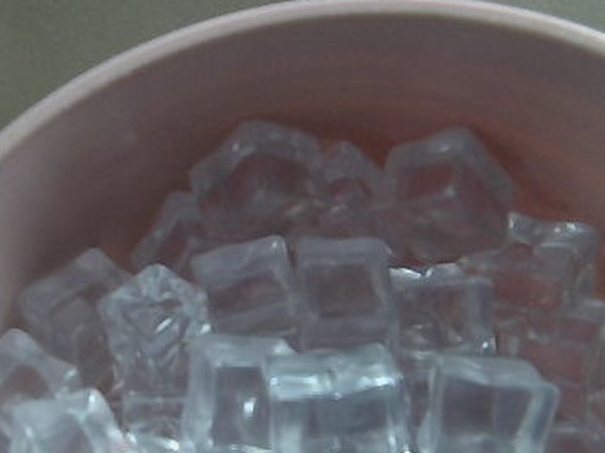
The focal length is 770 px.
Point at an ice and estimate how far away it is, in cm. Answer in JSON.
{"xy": [339, 402], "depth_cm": 14.4}
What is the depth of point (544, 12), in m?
0.225
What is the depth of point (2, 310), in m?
0.177
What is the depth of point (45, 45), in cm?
23.3
